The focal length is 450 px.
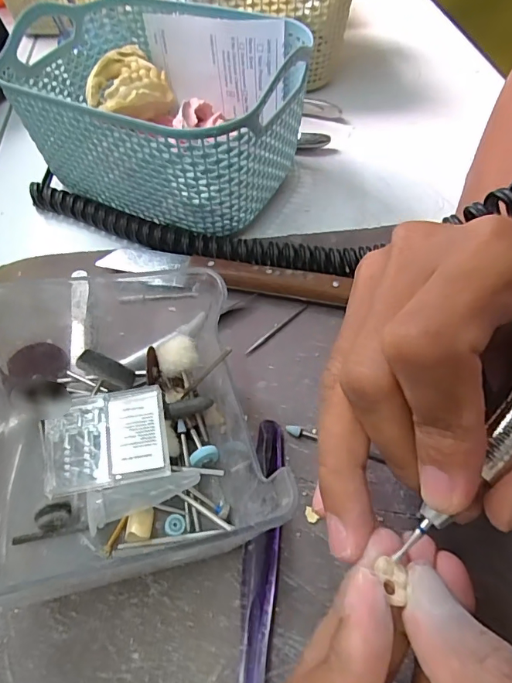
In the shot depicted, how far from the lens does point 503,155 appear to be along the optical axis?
239 millimetres

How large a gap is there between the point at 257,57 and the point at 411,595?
0.894 ft

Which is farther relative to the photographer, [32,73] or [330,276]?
[32,73]

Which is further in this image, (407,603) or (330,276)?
(330,276)

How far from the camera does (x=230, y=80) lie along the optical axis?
0.28 m

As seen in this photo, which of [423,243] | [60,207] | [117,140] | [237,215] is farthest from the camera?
[60,207]

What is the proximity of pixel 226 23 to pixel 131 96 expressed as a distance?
0.234 ft

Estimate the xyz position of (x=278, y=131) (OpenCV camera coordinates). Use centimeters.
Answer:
(1.1, -11.1, 22.8)

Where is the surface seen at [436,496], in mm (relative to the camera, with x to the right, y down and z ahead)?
(45, 38, 122)

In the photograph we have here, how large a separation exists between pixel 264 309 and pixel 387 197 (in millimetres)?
117

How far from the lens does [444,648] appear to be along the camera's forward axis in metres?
0.12

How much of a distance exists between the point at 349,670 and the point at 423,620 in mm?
22

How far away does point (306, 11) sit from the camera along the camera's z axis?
0.945 feet

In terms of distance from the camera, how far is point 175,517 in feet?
0.57

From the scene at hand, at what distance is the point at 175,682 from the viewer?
15.8cm

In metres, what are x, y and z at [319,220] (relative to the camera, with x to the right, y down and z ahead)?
(0.038, -0.076, 0.274)

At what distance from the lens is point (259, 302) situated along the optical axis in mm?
238

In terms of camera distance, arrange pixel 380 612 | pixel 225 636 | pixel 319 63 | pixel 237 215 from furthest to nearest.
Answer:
pixel 319 63 > pixel 237 215 > pixel 225 636 > pixel 380 612

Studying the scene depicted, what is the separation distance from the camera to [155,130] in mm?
191

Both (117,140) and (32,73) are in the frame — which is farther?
(32,73)

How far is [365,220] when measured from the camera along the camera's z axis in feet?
0.90

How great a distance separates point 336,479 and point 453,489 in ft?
0.10

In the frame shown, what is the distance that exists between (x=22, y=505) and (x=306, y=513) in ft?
0.35
